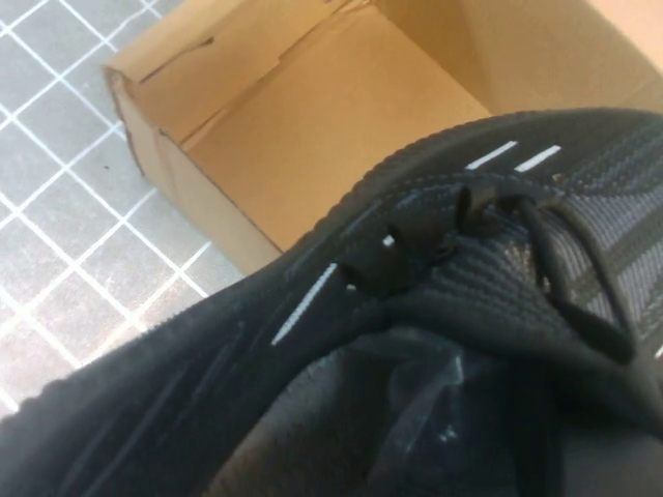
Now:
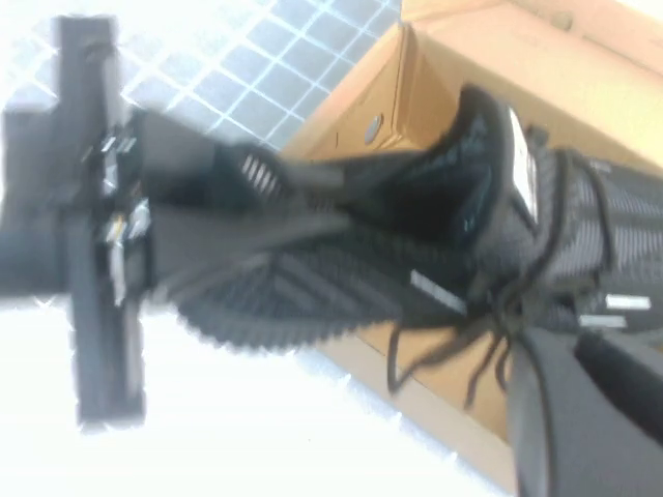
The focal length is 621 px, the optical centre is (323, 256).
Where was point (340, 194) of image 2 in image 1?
moved
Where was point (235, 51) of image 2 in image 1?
out of view
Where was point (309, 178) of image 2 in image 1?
moved
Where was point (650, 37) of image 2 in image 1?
out of view
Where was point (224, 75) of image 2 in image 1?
out of view
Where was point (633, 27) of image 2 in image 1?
out of view
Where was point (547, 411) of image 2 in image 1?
on the gripper
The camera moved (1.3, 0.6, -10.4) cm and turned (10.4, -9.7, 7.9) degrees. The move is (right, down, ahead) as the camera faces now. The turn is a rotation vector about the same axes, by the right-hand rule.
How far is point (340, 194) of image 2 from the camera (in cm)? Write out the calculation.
In image 1: it moved, so can't triangulate
Depth by eye ≈ 22.4 cm
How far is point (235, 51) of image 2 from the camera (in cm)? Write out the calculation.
In image 1: out of view, so can't triangulate
Depth by eye ≈ 61.4 cm
